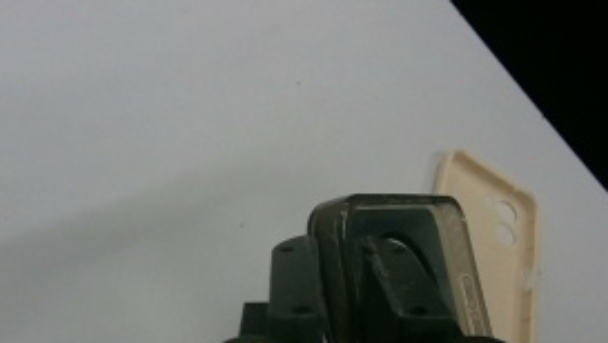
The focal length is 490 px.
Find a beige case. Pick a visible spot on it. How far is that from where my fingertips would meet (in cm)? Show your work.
Where the fingertips would meet: pixel (338, 277), depth ~ 11.4 cm
Beige case: pixel (499, 208), depth ~ 33.5 cm
Forward = object depth - fingertip depth = 33.5 - 11.4 = 22.1 cm
Right of the fingertips ~ 13.1 cm
Down from the fingertips ~ -3.4 cm
Total distance = sqrt(forward**2 + right**2 + down**2) = sqrt(22.1**2 + 13.1**2 + (-3.4)**2) = 25.9 cm
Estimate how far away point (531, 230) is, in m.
0.334
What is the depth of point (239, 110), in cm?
27.7
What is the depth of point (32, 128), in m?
0.218
